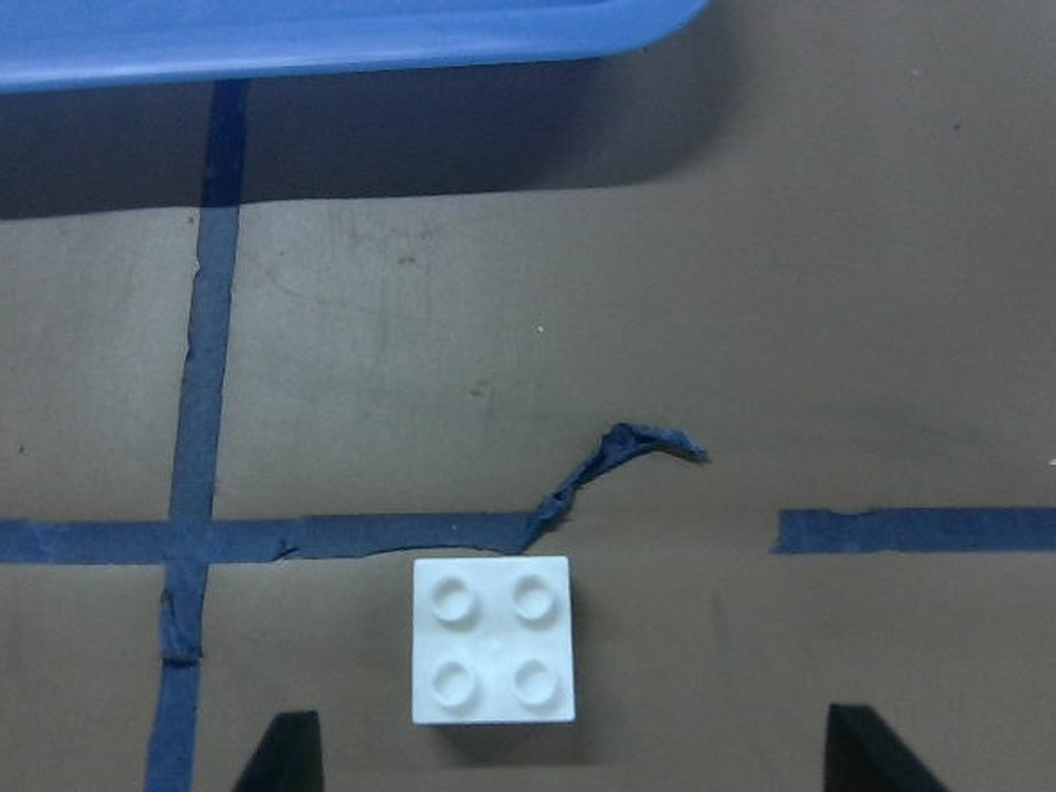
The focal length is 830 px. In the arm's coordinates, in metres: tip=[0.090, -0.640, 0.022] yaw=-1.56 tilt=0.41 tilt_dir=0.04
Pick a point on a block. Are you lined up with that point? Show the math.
Block: at (490, 615)
Where the gripper would land: (566, 730)
Gap right in the image ≈ -0.016 m
Gap up in the image ≈ 0.022 m
Image right, in the arm's axes = (cos(yaw), sin(yaw)) = (cos(-1.56), sin(-1.56)) = (0.011, -1.000)
Image up, in the arm's axes = (-sin(yaw), cos(yaw)) = (1.000, 0.011)
Move = gap right × image right + gap up × image up = -0.016 × (0.011, -1.000) + 0.022 × (1.000, 0.011) = (0.022, 0.016) m
New position = tip + move = (0.090, -0.640) + (0.022, 0.016) = (0.112, -0.624) m
Distance to move = √(0.022² + 0.016²) = 0.027 m
Lined up (within 0.02 m)? 0.027 ≥ 0.02, so no
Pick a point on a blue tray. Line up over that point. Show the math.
Blue tray: at (331, 43)
Where the gripper would land: (566, 730)
Gap right in the image ≈ -0.050 m
Gap up in the image ≈ 0.149 m
Image right, in the arm's axes = (cos(yaw), sin(yaw)) = (cos(-1.56), sin(-1.56)) = (0.011, -1.000)
Image up, in the arm's axes = (-sin(yaw), cos(yaw)) = (1.000, 0.011)
Move = gap right × image right + gap up × image up = -0.050 × (0.011, -1.000) + 0.149 × (1.000, 0.011) = (0.148, 0.052) m
New position = tip + move = (0.090, -0.640) + (0.148, 0.052) = (0.238, -0.588) m
Distance to move = √(0.148² + 0.052²) = 0.157 m
Already lined up (within 0.02 m)? 0.157 ≥ 0.02, so no
